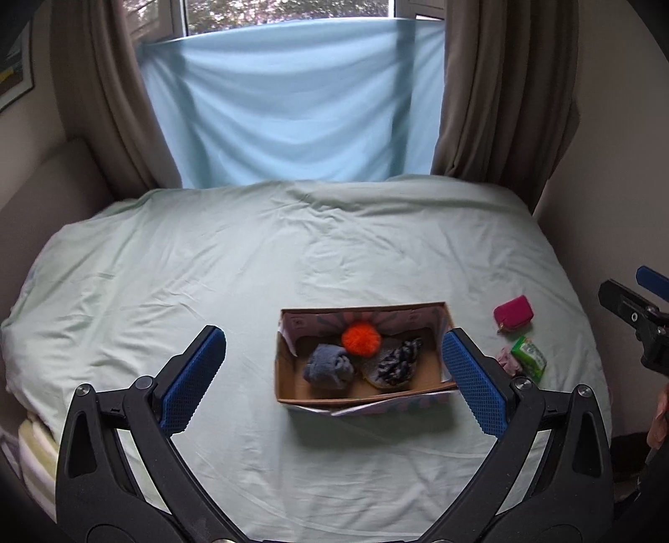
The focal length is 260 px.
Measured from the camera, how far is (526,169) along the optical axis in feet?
2.688

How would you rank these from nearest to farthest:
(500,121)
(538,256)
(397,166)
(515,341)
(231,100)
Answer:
1. (515,341)
2. (538,256)
3. (500,121)
4. (231,100)
5. (397,166)

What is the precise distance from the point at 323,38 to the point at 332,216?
679 millimetres

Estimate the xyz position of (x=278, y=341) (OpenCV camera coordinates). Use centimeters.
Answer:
(-9.5, 14.0, 41.4)

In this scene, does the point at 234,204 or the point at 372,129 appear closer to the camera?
the point at 234,204

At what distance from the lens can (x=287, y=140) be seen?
99.0cm

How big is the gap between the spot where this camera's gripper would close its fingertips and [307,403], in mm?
285

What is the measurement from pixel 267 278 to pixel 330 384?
0.315 meters

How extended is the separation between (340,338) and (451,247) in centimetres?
40.7

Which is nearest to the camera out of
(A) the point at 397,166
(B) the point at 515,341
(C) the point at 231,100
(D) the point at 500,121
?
(B) the point at 515,341

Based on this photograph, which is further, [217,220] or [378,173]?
[378,173]

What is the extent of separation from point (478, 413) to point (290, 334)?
43.4cm

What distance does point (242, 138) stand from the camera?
96.9 centimetres

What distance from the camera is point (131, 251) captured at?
0.687 m

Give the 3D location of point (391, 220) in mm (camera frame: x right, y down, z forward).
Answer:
(171, -112, 747)

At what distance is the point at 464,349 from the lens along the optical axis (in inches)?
3.65

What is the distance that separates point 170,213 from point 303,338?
0.719m

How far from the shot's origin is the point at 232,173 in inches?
43.01

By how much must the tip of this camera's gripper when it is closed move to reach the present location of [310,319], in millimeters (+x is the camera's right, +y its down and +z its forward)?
(-44, 79, 338)

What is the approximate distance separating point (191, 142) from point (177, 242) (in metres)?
0.558

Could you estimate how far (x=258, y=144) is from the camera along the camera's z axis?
99.7 cm

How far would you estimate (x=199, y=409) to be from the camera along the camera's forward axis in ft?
1.300

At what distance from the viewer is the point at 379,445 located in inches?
14.25

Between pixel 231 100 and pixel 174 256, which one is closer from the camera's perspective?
pixel 174 256

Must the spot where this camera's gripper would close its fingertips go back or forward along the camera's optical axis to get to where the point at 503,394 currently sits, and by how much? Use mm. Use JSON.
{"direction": "back", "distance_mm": 68}

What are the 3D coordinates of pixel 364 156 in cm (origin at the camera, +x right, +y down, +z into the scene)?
(13.2, -44.0, 104.8)

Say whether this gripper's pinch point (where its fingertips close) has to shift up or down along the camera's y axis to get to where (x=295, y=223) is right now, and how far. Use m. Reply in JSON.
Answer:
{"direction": "up", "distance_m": 0.137}
